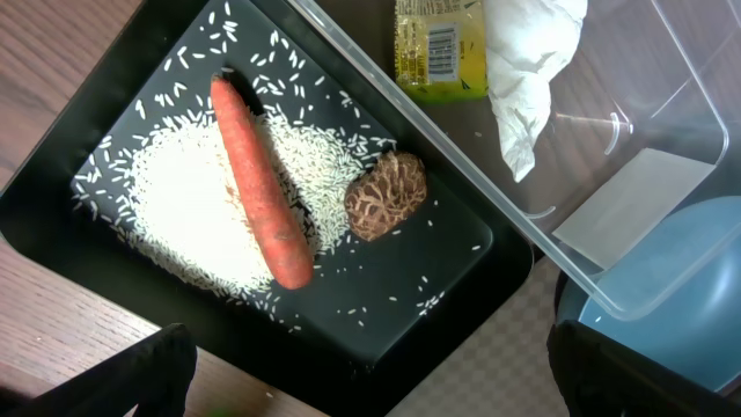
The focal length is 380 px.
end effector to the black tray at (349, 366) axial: 14.9 centimetres
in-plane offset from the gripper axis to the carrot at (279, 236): left: 5.6 centimetres, then down: 4.4 centimetres
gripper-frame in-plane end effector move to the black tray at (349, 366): left: 1.9 centimetres, then down: 18.0 centimetres
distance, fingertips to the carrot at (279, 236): 14.5 centimetres
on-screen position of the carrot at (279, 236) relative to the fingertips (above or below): above
